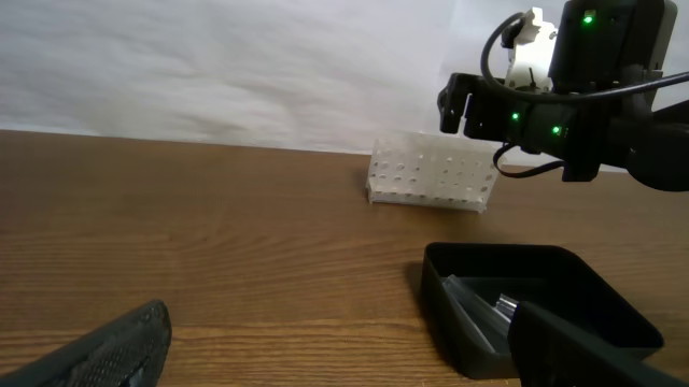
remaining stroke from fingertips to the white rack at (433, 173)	38.9 cm.
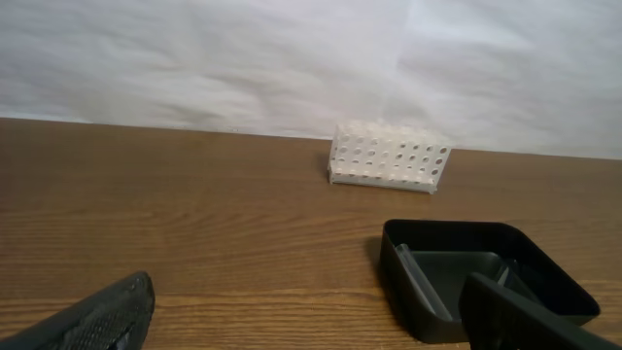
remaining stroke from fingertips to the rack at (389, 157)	38.8 cm.
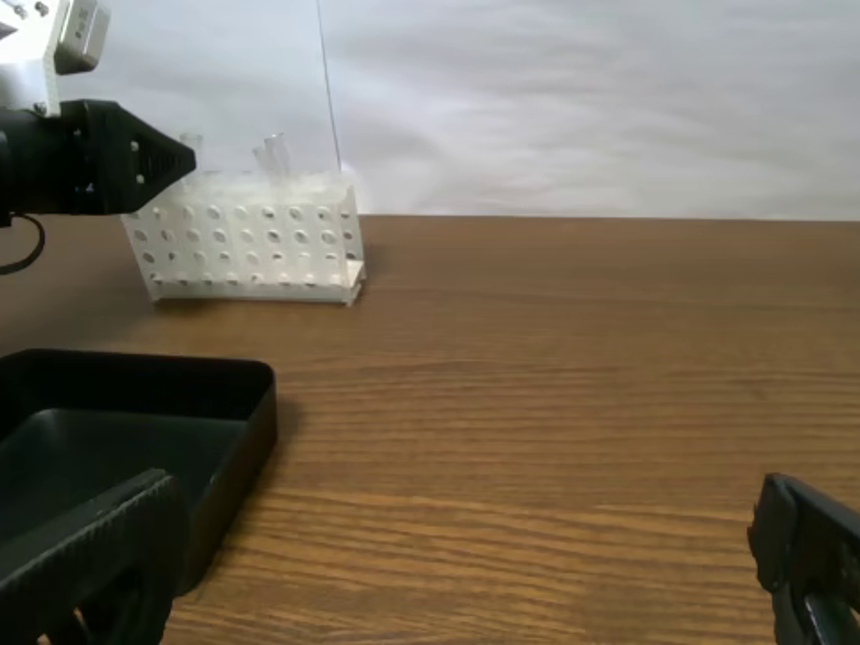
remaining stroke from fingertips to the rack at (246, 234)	36.5 cm.
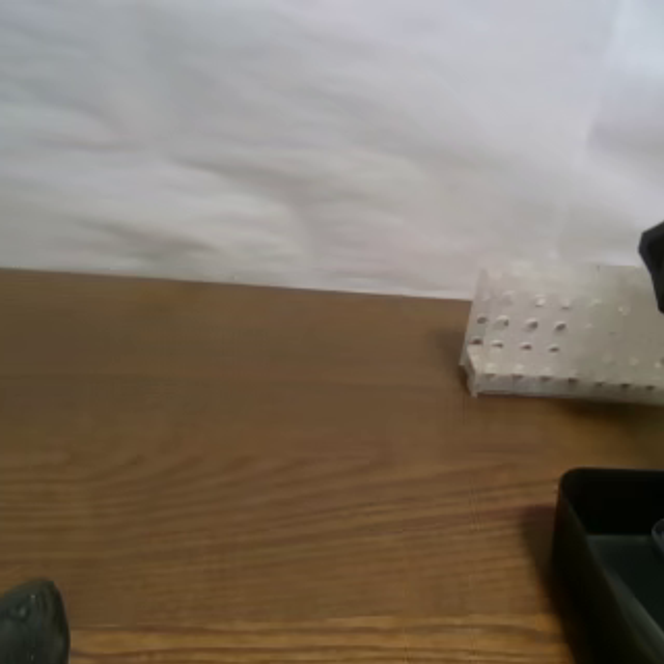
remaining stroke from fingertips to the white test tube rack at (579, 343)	38.9 cm.
